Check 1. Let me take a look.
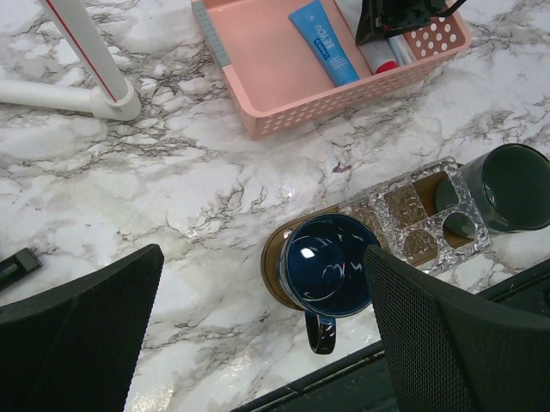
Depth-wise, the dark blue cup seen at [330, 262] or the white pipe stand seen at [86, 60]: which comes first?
the white pipe stand
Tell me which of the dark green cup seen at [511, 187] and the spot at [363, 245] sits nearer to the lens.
the spot at [363, 245]
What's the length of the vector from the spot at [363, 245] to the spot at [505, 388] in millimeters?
253 millimetres
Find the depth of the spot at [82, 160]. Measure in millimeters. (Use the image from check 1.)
378 millimetres
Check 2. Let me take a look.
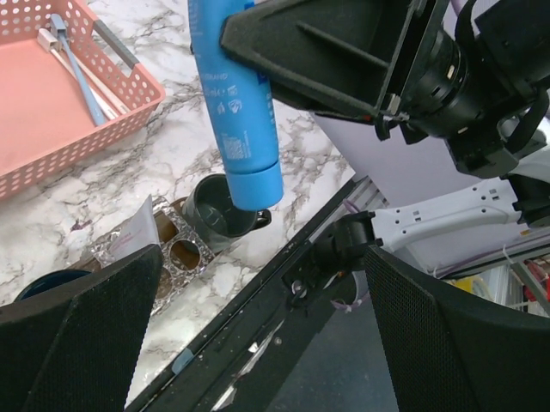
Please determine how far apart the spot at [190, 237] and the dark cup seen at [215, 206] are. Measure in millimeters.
121 millimetres
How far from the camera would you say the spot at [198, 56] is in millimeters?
142 millimetres
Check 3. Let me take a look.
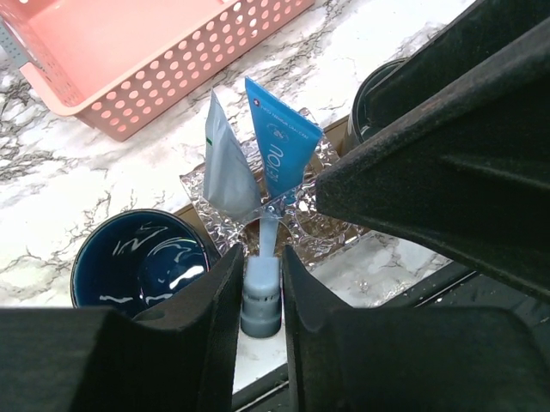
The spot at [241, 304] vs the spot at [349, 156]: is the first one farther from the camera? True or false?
true
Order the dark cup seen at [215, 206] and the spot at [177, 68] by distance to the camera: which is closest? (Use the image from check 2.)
the dark cup seen at [215, 206]
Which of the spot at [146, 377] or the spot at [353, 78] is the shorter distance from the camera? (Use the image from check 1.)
the spot at [146, 377]
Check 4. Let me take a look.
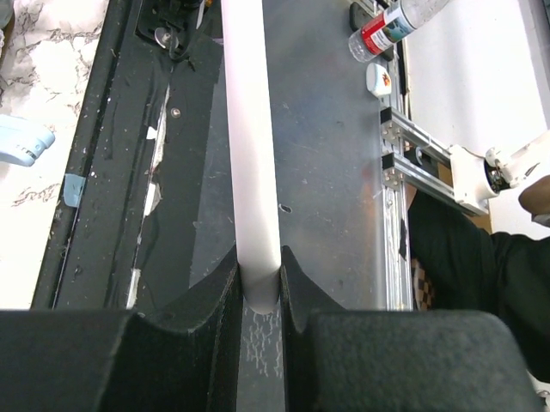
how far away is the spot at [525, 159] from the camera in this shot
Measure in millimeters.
726 millimetres
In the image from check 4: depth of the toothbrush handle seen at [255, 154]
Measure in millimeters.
112 millimetres
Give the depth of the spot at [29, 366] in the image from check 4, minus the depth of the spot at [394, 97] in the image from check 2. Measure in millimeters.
-138 millimetres
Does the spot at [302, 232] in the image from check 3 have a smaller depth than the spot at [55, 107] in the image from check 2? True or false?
true
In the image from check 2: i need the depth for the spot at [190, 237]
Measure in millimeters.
392 millimetres
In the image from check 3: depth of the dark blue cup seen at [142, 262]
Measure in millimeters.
283 millimetres
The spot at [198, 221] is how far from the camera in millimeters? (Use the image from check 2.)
403 millimetres
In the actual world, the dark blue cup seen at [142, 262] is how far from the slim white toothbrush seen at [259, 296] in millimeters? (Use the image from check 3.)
197 millimetres
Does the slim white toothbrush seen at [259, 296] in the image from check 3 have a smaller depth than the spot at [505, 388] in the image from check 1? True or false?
false
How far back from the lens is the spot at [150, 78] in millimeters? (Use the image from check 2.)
485 millimetres
